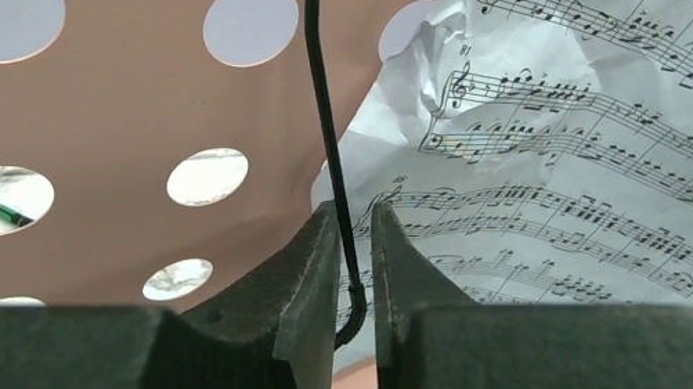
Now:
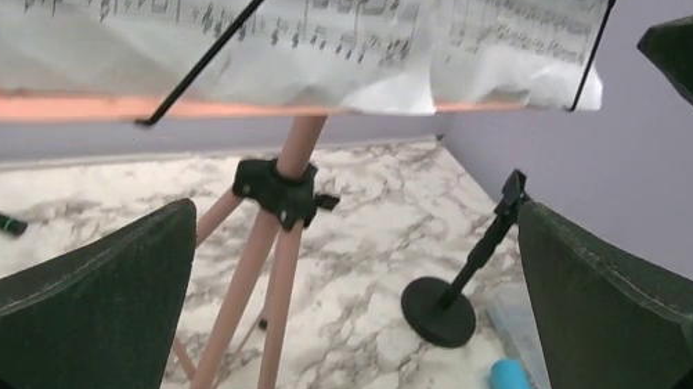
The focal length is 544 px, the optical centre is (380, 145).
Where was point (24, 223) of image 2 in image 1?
hidden
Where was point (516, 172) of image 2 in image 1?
hidden
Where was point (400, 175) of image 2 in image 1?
hidden
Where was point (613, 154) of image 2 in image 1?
hidden
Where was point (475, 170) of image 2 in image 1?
hidden
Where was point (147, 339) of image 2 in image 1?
on the gripper
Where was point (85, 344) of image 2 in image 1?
on the gripper
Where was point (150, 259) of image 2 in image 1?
on the gripper
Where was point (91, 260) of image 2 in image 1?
on the gripper
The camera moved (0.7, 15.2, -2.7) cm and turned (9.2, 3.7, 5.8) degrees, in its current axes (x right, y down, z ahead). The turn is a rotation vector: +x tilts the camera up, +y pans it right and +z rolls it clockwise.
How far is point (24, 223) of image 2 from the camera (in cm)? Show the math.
Match in image 1: hidden, so can't triangulate
Estimated depth ≈ 59.8 cm
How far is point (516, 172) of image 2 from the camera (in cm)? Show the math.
Match in image 1: hidden, so can't triangulate
Estimated depth ≈ 66.8 cm
